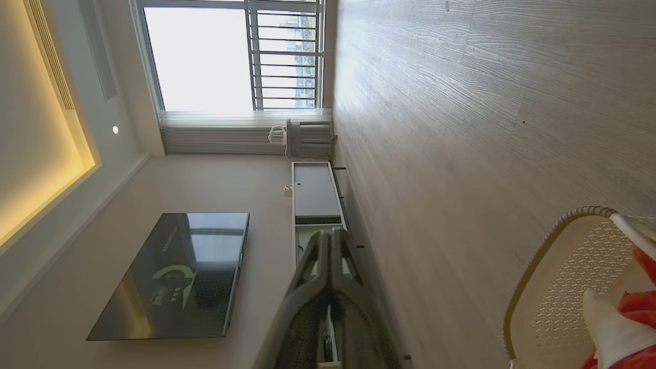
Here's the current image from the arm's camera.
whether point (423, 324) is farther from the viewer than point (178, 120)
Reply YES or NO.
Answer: NO
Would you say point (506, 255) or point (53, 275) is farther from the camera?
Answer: Point (53, 275)
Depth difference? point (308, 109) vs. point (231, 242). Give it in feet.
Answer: ~4.6 feet
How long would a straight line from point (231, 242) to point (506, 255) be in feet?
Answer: ~6.9 feet
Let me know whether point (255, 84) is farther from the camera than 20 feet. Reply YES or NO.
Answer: NO
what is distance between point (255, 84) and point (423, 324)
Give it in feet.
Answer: ~11.5 feet
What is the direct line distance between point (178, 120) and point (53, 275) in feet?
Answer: ~7.1 feet
